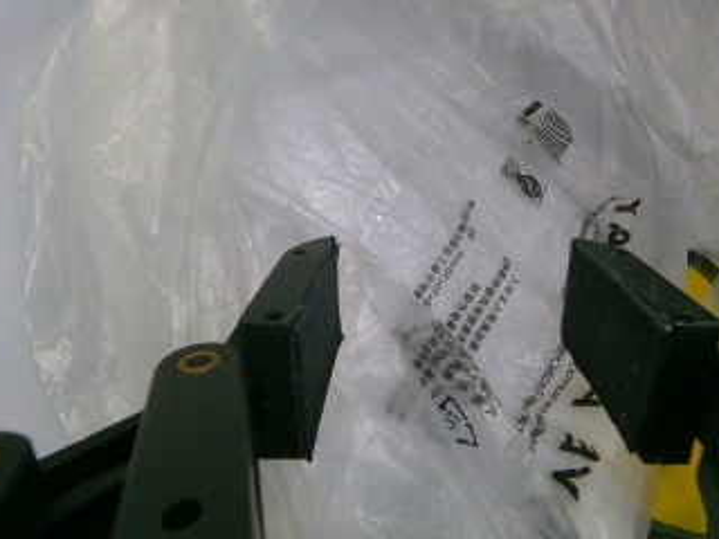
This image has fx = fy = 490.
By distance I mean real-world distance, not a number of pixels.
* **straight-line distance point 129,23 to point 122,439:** 0.139 m.
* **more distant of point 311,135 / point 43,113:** Point 311,135.
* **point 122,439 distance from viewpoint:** 0.068 m.
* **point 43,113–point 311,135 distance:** 0.074 m.
